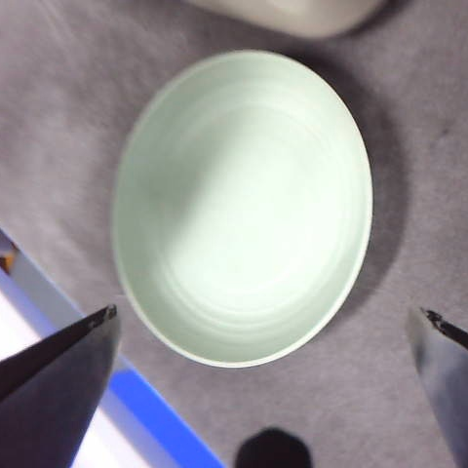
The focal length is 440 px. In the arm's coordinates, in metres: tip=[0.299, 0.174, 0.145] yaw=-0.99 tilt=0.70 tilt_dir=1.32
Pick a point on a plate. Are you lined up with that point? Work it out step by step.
Plate: at (239, 205)
Going straight down, the gripper lands at: (380, 305)
Error right in the picture ≈ -0.092 m
Error up in the picture ≈ 0.064 m
Picture right, in the arm's axes = (cos(yaw), sin(yaw)) = (cos(-0.99), sin(-0.99)) = (0.549, -0.836)
Picture up, in the arm's axes = (-sin(yaw), cos(yaw)) = (0.836, 0.549)
Move = error right · picture right + error up · picture up = -0.092 · (0.549, -0.836) + 0.064 · (0.836, 0.549) = (0.003, 0.112) m
New position = tip + move = (0.299, 0.174) + (0.003, 0.112) = (0.302, 0.286) m
Distance to move = √(0.003² + 0.112²) = 0.112 m
Lined up (within 0.02 m)? 0.112 ≥ 0.02, so no
